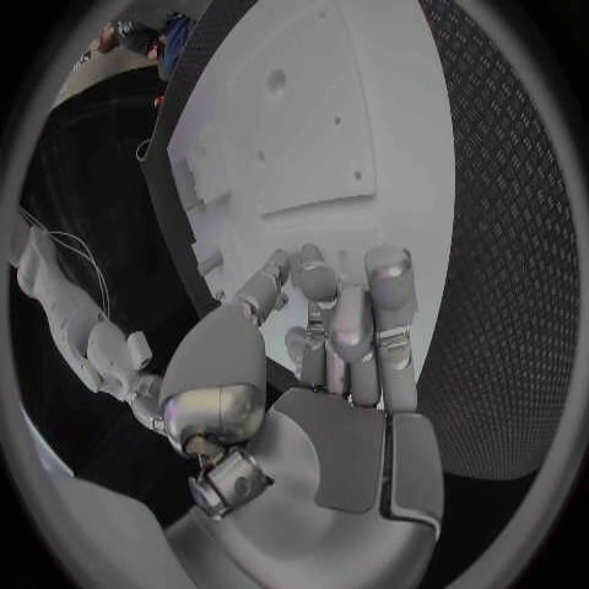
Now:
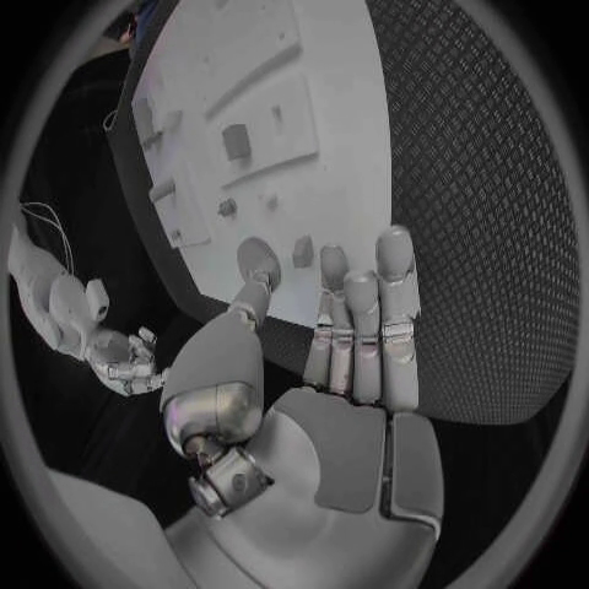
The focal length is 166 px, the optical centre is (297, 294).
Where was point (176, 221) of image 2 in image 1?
[222, 284]
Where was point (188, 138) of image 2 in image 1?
[237, 220]
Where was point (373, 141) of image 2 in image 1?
[426, 301]
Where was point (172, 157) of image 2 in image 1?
[217, 227]
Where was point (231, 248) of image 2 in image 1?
[278, 324]
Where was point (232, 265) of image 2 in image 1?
[277, 335]
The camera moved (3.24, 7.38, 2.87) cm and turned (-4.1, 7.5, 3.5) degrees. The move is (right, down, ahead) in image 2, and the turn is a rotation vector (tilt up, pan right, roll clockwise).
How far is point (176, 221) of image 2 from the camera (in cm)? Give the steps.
Same point in image 1: (222, 284)
Lens distortion: too large to triangulate
Depth by eye ≈ 22.8 cm
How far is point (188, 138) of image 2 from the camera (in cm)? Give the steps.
Same point in image 1: (237, 220)
Lens distortion: too large to triangulate
Depth by eye ≈ 14.2 cm
